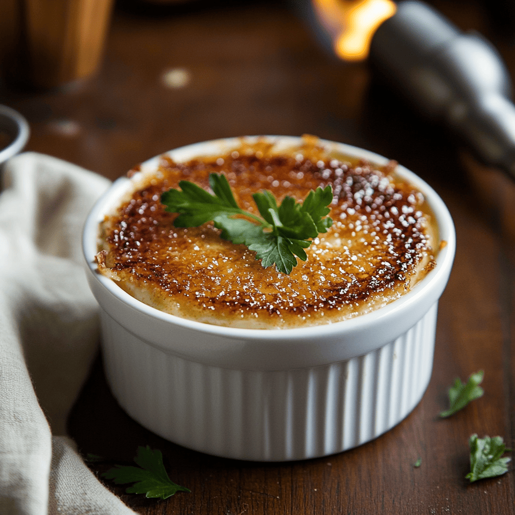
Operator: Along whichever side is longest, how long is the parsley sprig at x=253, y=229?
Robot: Around 44 mm
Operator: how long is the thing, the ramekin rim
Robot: Around 93 mm
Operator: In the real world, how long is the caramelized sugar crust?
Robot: Around 88 mm
